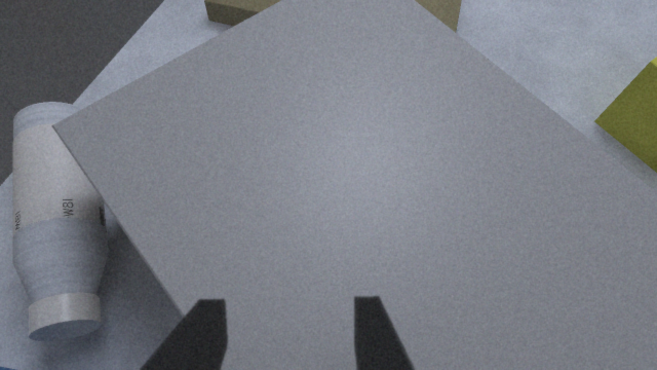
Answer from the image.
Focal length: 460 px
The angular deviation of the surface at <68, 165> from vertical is 55°.
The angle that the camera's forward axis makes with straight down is 27°.
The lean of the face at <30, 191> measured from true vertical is 76°.
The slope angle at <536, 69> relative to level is 0°.
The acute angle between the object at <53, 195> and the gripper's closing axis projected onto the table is 74°.
